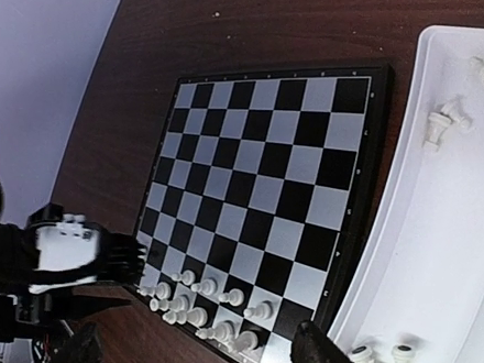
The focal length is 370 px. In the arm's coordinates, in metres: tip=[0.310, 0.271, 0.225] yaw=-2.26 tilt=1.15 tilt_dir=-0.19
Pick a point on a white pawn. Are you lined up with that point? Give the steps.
White pawn: pixel (235, 296)
Where the gripper would land, going straight down: (411, 314)
Error right in the image ≈ -0.145 m
Error up in the image ≈ 0.036 m
Image right, in the arm's axes = (cos(yaw), sin(yaw)) = (cos(-2.26), sin(-2.26)) = (-0.636, -0.772)
Image up, in the arm's axes = (-sin(yaw), cos(yaw)) = (0.772, -0.636)
Move = error right · image right + error up · image up = -0.145 · (-0.636, -0.772) + 0.036 · (0.772, -0.636) = (0.120, 0.089) m
Goal = tip + move = (0.310, 0.271) + (0.120, 0.089) = (0.430, 0.360) m
Distance to move = √(0.120² + 0.089²) = 0.149 m
Lined up (within 0.02 m)? 0.149 ≥ 0.02, so no
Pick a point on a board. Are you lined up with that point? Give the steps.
Board: pixel (257, 199)
Where the gripper would land, going straight down: (411, 314)
Error right in the image ≈ -0.115 m
Error up in the image ≈ 0.120 m
Image right, in the arm's axes = (cos(yaw), sin(yaw)) = (cos(-2.26), sin(-2.26)) = (-0.636, -0.772)
Image up, in the arm's axes = (-sin(yaw), cos(yaw)) = (0.772, -0.636)
Move = error right · image right + error up · image up = -0.115 · (-0.636, -0.772) + 0.120 · (0.772, -0.636) = (0.166, 0.012) m
Goal = tip + move = (0.310, 0.271) + (0.166, 0.012) = (0.476, 0.283) m
Distance to move = √(0.166² + 0.012²) = 0.166 m
Lined up (within 0.02 m)? 0.166 ≥ 0.02, so no
